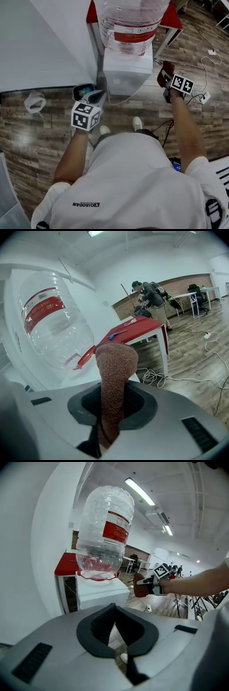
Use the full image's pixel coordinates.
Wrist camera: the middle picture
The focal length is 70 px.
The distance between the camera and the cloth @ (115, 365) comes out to 3.3 inches.
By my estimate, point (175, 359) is 36.0 inches from the camera.
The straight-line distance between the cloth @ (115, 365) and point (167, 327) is 88.1 inches.
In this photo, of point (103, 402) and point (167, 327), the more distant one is point (167, 327).
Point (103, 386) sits 3.0 inches from the camera.
